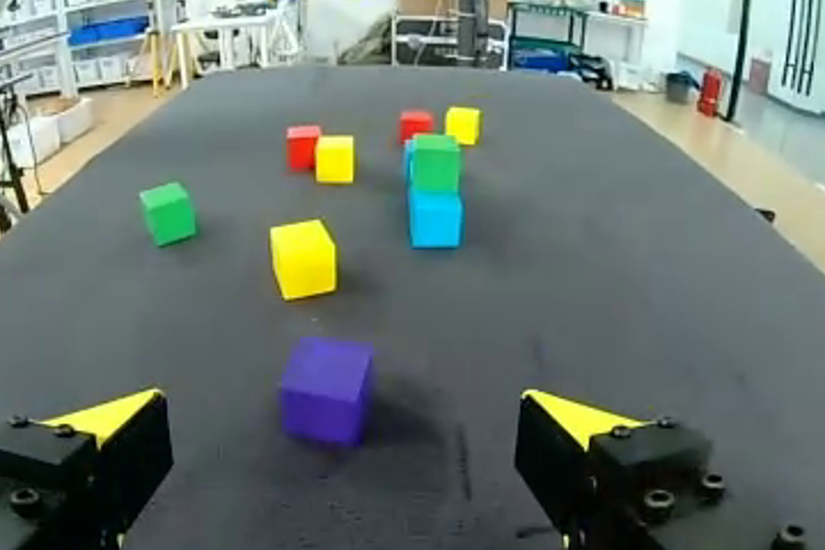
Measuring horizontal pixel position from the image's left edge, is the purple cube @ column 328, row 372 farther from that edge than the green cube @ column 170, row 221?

yes

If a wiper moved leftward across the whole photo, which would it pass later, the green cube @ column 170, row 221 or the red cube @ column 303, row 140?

the green cube

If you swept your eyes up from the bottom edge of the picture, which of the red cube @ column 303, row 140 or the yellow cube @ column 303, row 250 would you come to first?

the yellow cube

